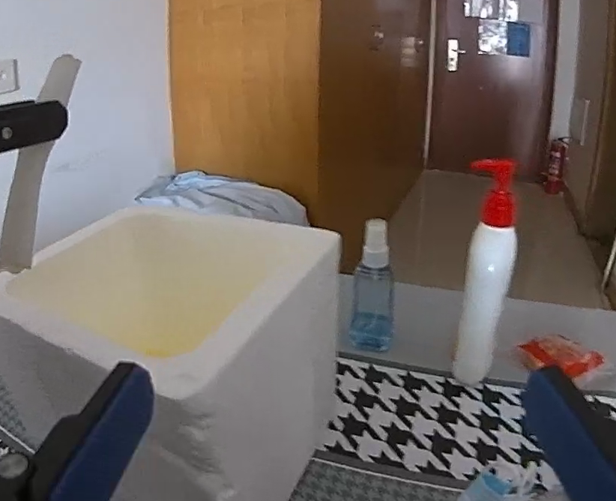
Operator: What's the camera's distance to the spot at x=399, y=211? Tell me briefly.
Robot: 2.91 metres from the camera.
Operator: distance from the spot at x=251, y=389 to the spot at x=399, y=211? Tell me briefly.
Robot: Looks like 2.80 metres.
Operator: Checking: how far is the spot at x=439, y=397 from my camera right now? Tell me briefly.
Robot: The depth is 0.38 metres.
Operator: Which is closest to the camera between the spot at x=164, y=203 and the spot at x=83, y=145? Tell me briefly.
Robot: The spot at x=83, y=145, by the look of it.
